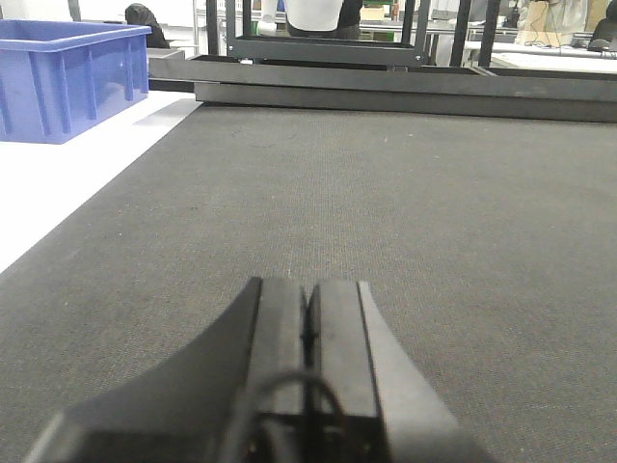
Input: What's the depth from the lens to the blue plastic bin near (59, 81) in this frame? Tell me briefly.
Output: 79 centimetres, roughly.
